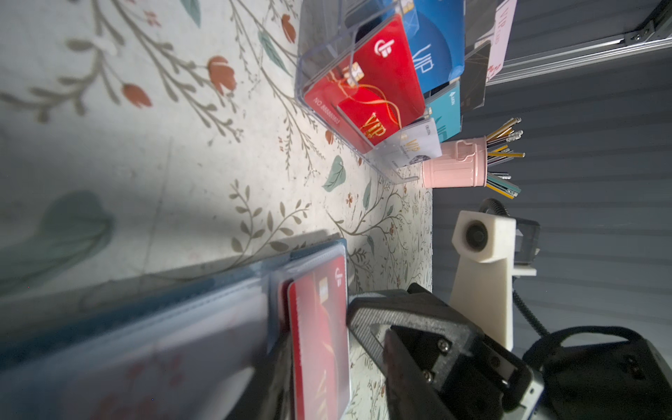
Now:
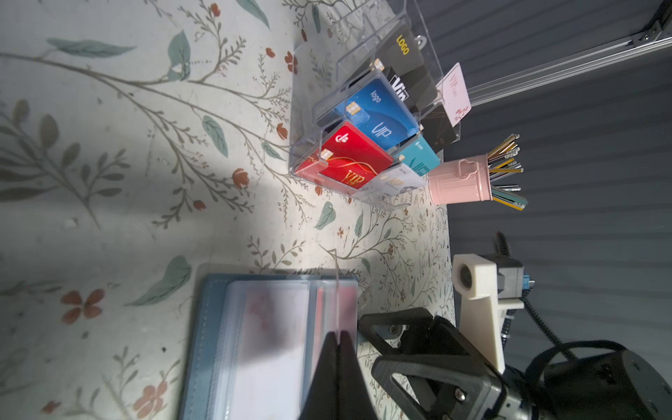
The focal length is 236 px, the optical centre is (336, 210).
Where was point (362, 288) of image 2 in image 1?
[365, 270]
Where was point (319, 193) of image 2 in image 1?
[330, 141]
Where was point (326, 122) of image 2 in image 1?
[361, 17]
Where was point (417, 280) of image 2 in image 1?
[409, 265]
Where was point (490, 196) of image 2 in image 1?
[484, 182]
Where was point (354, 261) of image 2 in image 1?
[360, 238]
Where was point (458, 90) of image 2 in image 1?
[501, 36]
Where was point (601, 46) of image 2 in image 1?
[595, 41]
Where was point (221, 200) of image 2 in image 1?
[184, 102]
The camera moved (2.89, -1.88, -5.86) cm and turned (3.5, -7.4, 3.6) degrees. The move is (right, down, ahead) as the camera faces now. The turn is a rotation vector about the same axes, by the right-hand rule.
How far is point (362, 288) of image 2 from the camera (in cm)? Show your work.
In image 1: (365, 270)
Lens distortion: small
Without the rotation = (365, 270) rotated by (-3.5, 7.4, -3.6) degrees = (402, 284)
Disparity in x = 402 - 362 = 40 px
Pixels from centre = 402 - 336 = 66 px
Depth = (focal length * move right - pixels from centre * move ahead) / disparity = (236 * 2.89 - 66 * (-5.86)) / 40 = (682.04 - (-386.76)) / 40 = 1068.8 / 40 = 26.7 cm
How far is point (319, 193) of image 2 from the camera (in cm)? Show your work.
In image 1: (330, 141)
Lens distortion: small
Without the rotation = (330, 141) rotated by (-3.5, 7.4, -3.6) degrees = (357, 156)
Disparity in x = 357 - 319 = 38 px
Pixels from centre = 357 - 336 = 21 px
Depth = (focal length * move right - pixels from centre * move ahead) / disparity = (236 * 2.89 - 21 * (-5.86)) / 38 = (682.04 - (-123.06)) / 38 = 805.1 / 38 = 21.2 cm
